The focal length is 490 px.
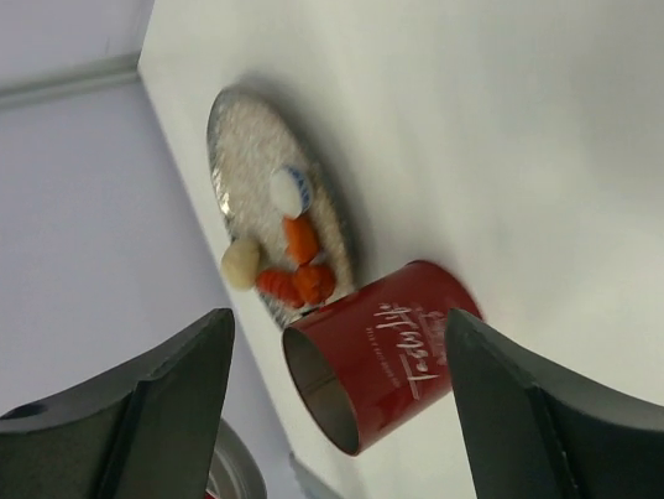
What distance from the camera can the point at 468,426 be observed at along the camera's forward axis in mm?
122

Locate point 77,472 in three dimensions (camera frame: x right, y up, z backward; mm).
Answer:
(-34, -29, -64)

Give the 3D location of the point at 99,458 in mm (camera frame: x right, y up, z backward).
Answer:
(-34, -30, -70)

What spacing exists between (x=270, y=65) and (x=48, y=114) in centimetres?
50.8

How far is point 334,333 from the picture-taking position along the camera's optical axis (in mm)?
255

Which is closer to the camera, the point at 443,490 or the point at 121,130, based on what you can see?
the point at 443,490

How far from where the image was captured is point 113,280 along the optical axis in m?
0.767

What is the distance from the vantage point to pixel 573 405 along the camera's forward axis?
0.074m

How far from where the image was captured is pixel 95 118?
76.1 cm

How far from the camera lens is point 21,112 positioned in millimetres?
716

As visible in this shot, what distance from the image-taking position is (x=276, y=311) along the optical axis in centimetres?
56.1

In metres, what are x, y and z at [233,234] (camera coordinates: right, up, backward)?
(-0.117, 0.018, -0.580)

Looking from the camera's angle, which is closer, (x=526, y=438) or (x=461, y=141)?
(x=526, y=438)

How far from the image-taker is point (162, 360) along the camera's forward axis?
10.2 centimetres

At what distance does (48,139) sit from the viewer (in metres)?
0.731

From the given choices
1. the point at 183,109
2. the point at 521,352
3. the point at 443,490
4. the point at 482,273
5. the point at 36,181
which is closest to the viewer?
the point at 521,352

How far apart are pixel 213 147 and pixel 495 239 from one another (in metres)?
0.360

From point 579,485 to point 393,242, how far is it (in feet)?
0.892

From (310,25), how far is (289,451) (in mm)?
779

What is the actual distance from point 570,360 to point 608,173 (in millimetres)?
100

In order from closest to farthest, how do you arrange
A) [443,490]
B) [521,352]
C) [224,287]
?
[521,352], [443,490], [224,287]

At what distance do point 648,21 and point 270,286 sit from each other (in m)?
0.391

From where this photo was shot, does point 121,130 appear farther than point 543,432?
Yes
